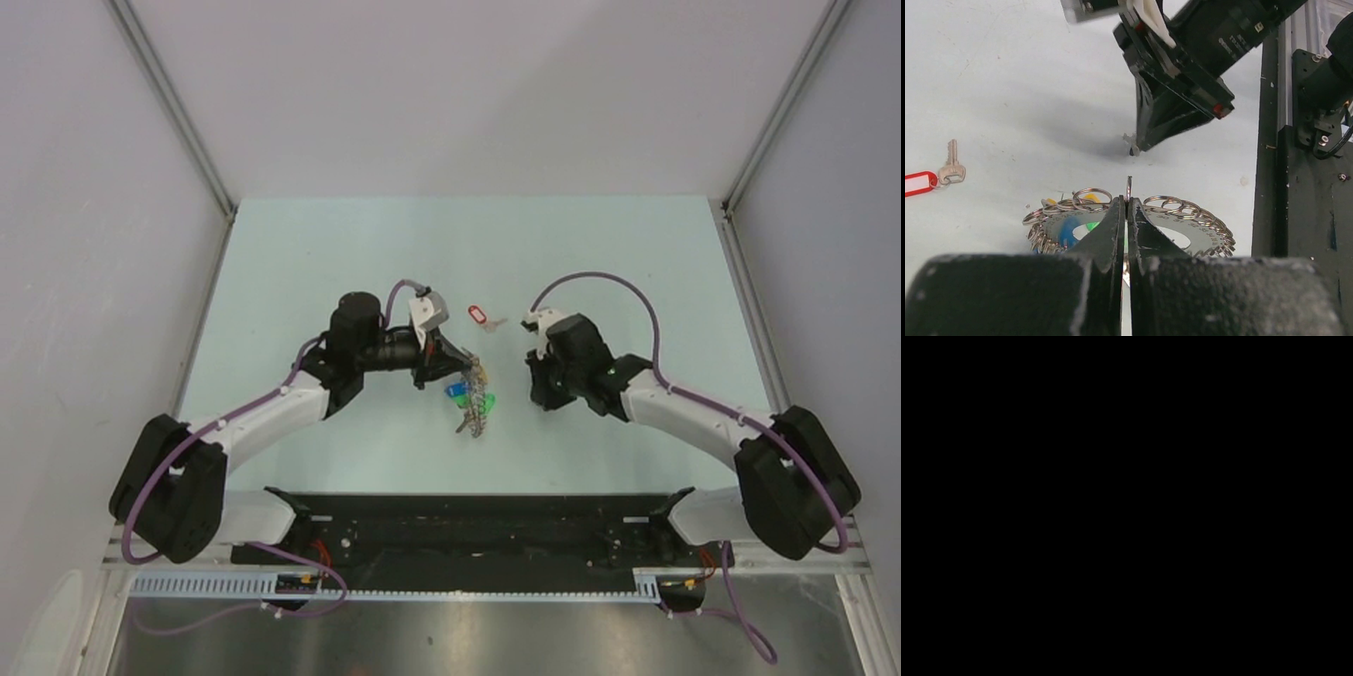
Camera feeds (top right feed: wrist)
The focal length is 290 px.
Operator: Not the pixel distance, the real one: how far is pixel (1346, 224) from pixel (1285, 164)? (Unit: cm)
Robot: 10.1 cm
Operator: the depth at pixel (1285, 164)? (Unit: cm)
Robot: 39.1 cm
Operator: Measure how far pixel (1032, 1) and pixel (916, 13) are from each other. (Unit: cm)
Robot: 15.6 cm
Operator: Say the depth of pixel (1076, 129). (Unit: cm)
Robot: 35.8 cm
